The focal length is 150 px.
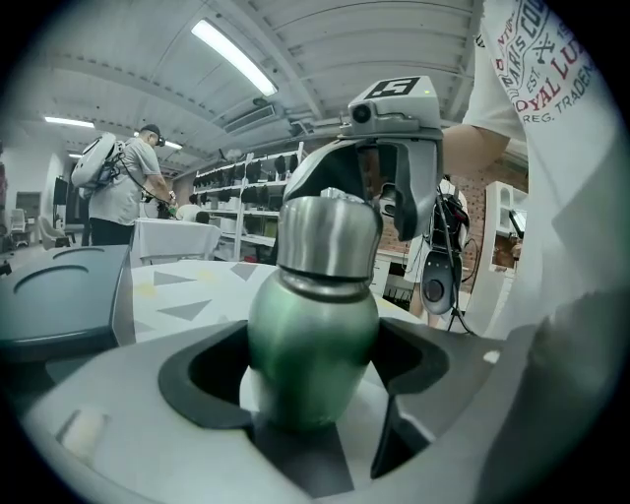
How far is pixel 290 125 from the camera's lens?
2099 millimetres

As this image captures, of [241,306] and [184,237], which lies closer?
[241,306]

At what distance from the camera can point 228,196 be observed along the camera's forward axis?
239.9 cm

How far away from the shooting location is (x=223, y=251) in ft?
8.360

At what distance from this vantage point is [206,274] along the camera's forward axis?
0.305 meters

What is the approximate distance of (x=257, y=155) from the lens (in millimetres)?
2925

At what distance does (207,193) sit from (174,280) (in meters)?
3.409

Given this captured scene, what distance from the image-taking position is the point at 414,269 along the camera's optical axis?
111.8 cm

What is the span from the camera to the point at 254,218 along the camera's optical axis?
8.458 ft

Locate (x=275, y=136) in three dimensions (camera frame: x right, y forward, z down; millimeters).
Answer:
(-694, 2451, -2197)

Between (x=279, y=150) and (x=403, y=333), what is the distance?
11.213ft

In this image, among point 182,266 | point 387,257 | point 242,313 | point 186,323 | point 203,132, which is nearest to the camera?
point 186,323

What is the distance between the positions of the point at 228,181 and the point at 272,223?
1254 millimetres

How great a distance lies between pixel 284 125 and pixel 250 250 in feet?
7.527

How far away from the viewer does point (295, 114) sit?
6.573ft

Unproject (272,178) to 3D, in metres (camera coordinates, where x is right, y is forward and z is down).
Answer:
(-0.570, 2.040, -1.038)

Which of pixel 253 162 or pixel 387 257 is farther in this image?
pixel 253 162
